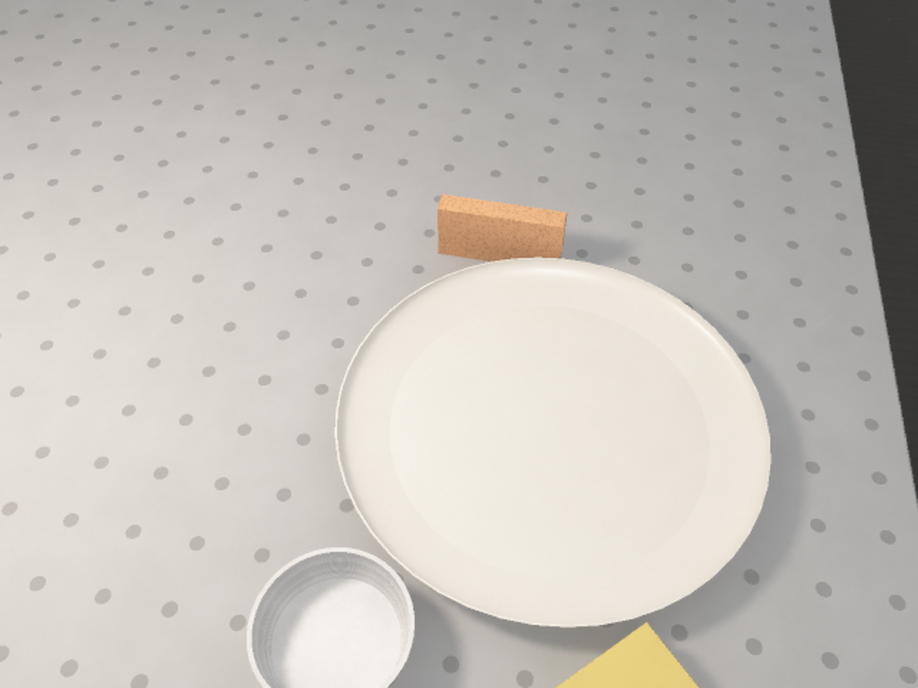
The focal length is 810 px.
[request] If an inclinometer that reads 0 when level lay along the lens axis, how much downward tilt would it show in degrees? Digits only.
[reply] 52
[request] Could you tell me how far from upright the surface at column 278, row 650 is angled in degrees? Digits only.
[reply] 88
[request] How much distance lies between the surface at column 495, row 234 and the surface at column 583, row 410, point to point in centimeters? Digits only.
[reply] 15.4
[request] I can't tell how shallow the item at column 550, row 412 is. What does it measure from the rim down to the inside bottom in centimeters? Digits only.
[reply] 1.6
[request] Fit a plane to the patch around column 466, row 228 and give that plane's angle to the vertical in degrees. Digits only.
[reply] 0
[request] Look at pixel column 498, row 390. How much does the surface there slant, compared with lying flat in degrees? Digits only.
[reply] 0
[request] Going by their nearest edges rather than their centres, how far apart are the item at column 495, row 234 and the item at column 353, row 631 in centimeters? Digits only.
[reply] 26.3
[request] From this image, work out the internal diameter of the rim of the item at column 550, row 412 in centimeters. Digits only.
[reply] 27.5
